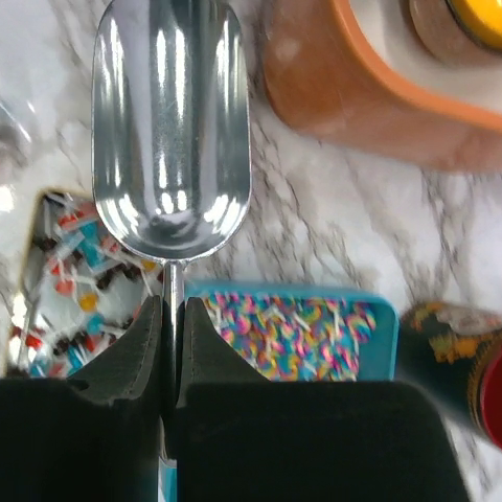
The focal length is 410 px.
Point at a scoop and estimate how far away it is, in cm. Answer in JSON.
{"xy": [170, 126], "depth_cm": 13.4}
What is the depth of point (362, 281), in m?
0.39
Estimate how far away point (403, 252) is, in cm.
39.6
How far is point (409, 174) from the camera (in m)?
0.39
